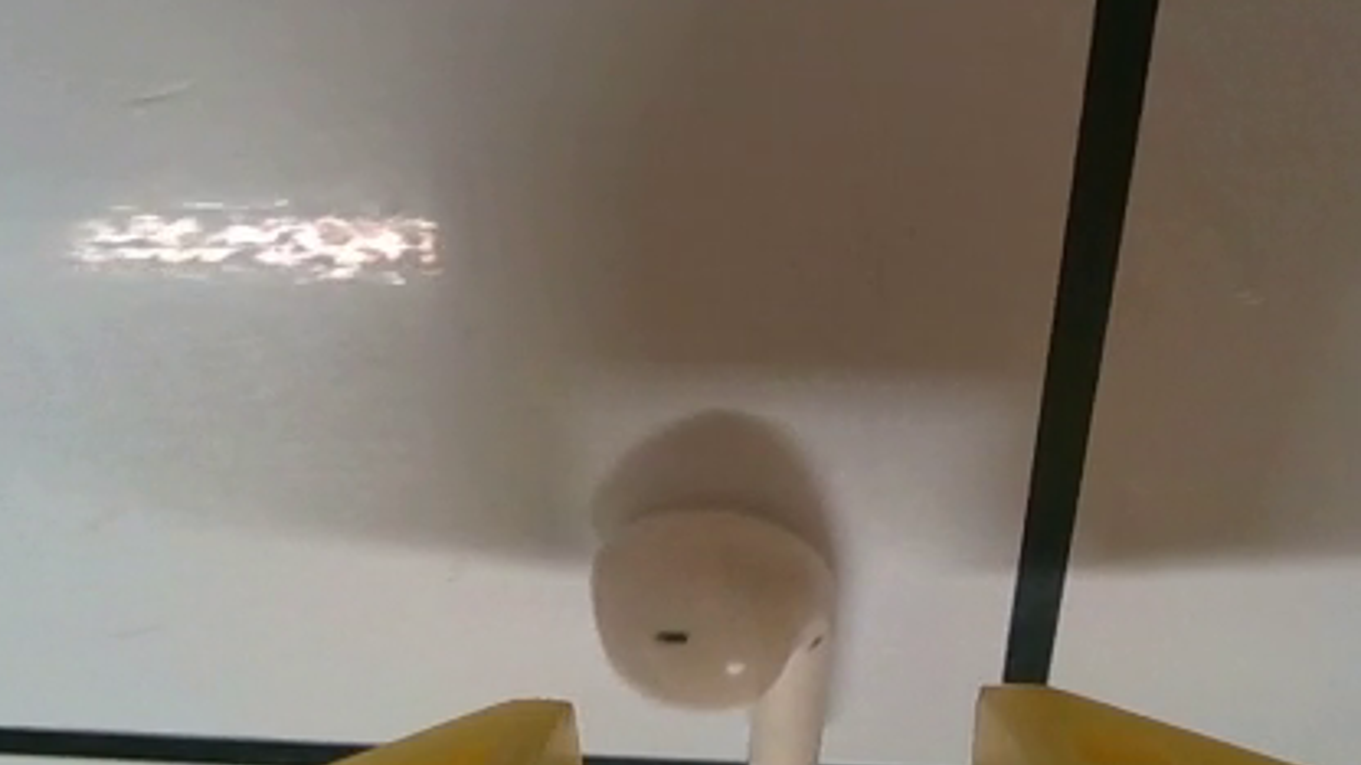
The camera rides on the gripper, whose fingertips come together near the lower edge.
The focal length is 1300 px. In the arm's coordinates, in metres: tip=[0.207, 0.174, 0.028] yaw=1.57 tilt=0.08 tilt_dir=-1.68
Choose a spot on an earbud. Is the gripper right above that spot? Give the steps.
Earbud: pixel (714, 599)
Going straight down, the gripper lands at: (779, 691)
Error right in the picture: about -0.005 m
Error up in the picture: about 0.008 m
Picture right, in the arm's axes = (cos(yaw), sin(yaw)) = (cos(1.57), sin(1.57)) = (0.001, 1.000)
Picture up, in the arm's axes = (-sin(yaw), cos(yaw)) = (-1.000, 0.001)
Move = error right * picture right + error up * picture up = -0.005 * (0.001, 1.000) + 0.008 * (-1.000, 0.001) = (-0.008, -0.005) m
Goal = tip + move = (0.207, 0.174) + (-0.008, -0.005) = (0.199, 0.169) m
Length of the move = sqrt((-0.008)^2 + (-0.005)^2) = 0.009 m
Lined up (within 0.02 m)? 0.009 < 0.02, so yes
